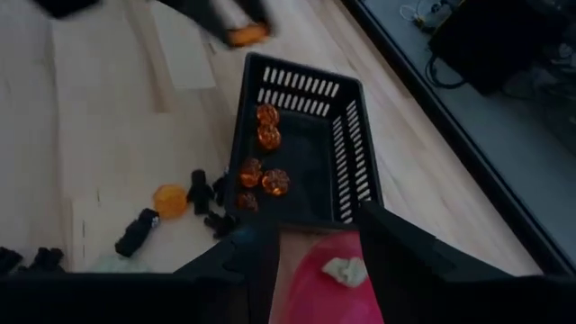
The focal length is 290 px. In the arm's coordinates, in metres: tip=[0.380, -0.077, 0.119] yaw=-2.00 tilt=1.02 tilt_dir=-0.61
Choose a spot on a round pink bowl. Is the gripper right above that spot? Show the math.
Round pink bowl: pixel (310, 283)
Where the gripper would land: (256, 291)
Error right in the picture ≈ 0.038 m
Error up in the picture ≈ 0.005 m
Picture right, in the arm's axes = (cos(yaw), sin(yaw)) = (cos(-2.00), sin(-2.00)) = (-0.416, -0.909)
Picture up, in the arm's axes = (-sin(yaw), cos(yaw)) = (0.909, -0.416)
Move = error right · picture right + error up · picture up = 0.038 · (-0.416, -0.909) + 0.005 · (0.909, -0.416) = (-0.011, -0.037) m
Target = tip + move = (0.380, -0.077) + (-0.011, -0.037) = (0.369, -0.114) m
Distance to move = √((-0.011)² + (-0.037)²) = 0.039 m
Lined up (within 0.02 m)? 0.039 ≥ 0.02, so no
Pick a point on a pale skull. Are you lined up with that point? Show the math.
Pale skull: pixel (345, 268)
Where the gripper would land: (256, 291)
Error right in the picture ≈ 0.061 m
Error up in the picture ≈ 0.015 m
Picture right, in the arm's axes = (cos(yaw), sin(yaw)) = (cos(-2.00), sin(-2.00)) = (-0.416, -0.909)
Picture up, in the arm's axes = (-sin(yaw), cos(yaw)) = (0.909, -0.416)
Move = error right · picture right + error up · picture up = 0.061 · (-0.416, -0.909) + 0.015 · (0.909, -0.416) = (-0.012, -0.062) m
Target = tip + move = (0.380, -0.077) + (-0.012, -0.062) = (0.368, -0.139) m
Distance to move = √((-0.012)² + (-0.062)²) = 0.063 m
Lined up (within 0.02 m)? 0.063 ≥ 0.02, so no
